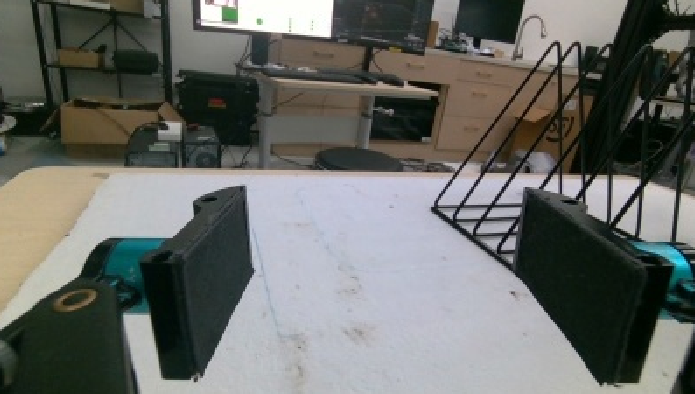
Tell me how far into the scene the spot at pixel (687, 300) sits, measured from the camera.
A) 0.12 meters B) 0.07 meters C) 0.04 meters
B) 0.07 meters
Tell me how far into the scene the spot at pixel (410, 198) sits, measured from the camera.
A) 0.11 meters B) 0.21 meters C) 0.42 meters
C) 0.42 meters
Tell me how far into the scene the spot at pixel (361, 146) sits, measured from the camera.
A) 8.56 meters B) 2.17 meters C) 4.31 meters
B) 2.17 meters
Tell me how far into the scene the spot at pixel (426, 37) sits, measured from the camera.
A) 1.98 meters B) 1.39 meters C) 0.97 meters D) 0.68 meters
A) 1.98 meters
Tell me how far into the scene the spot at pixel (375, 112) sits, measured from the camera.
A) 5.64 meters B) 2.86 meters
B) 2.86 meters
Tell me how far into the scene the spot at pixel (475, 14) sits, measured from the camera.
A) 3.17 meters B) 2.00 meters
A) 3.17 meters
please estimate depth for the spot at pixel (210, 0)
A) 3.65 meters B) 0.95 meters C) 2.34 meters D) 1.49 meters
D) 1.49 meters
